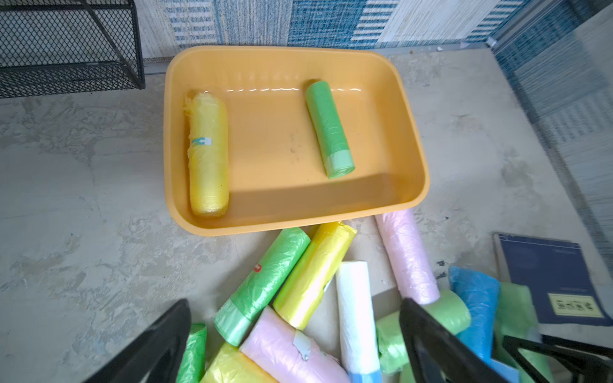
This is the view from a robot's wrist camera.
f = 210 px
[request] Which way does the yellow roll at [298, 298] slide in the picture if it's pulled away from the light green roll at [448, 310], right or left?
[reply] left
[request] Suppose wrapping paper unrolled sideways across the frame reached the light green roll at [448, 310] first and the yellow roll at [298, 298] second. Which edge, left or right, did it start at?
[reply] right
